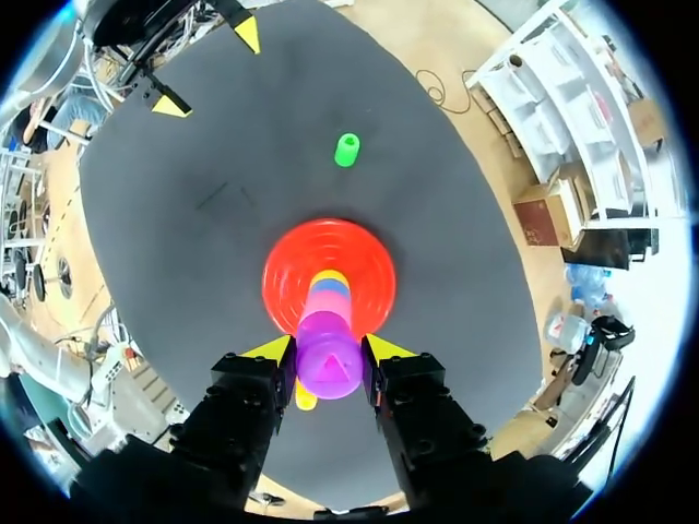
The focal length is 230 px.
Of the pair the spot at (272, 209) and the purple cylinder @ (329, 367), the one farther out is the spot at (272, 209).
Comparing the spot at (202, 362) with the spot at (331, 381), the object at greater depth is the spot at (202, 362).
Measured point to point, the purple cylinder @ (329, 367) and the spot at (272, 209) are 236 millimeters apart.
The camera sees the spot at (383, 362) at a depth of 83 millimeters.
From the spot at (306, 276) to the spot at (331, 381) it is 181 millimeters.
The 3D distance between the spot at (157, 169) and the spot at (202, 362) comes to 320 millimeters.
